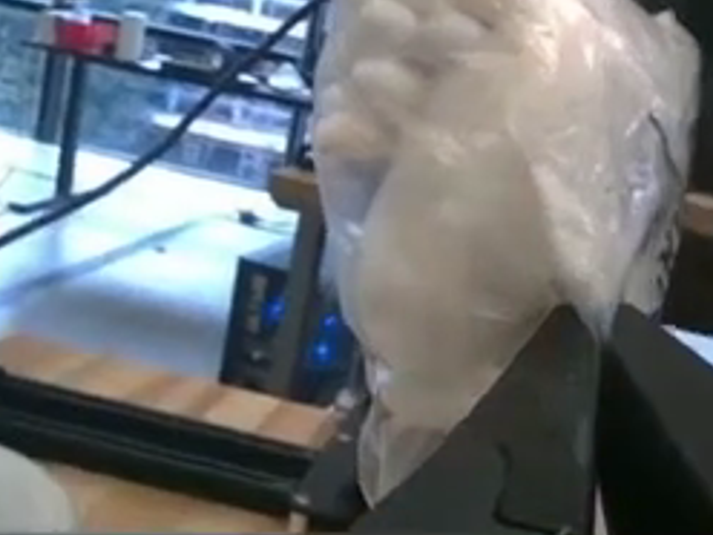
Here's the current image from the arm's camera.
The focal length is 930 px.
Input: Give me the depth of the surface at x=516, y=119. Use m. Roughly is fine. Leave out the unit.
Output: 0.11
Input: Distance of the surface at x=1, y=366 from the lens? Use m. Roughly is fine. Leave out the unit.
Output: 0.83
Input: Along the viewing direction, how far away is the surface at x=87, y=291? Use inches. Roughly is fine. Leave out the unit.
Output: 146
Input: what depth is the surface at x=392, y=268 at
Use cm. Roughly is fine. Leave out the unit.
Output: 11
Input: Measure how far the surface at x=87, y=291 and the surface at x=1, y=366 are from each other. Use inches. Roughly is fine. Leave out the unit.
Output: 117
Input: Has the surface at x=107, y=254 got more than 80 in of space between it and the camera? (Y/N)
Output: Y
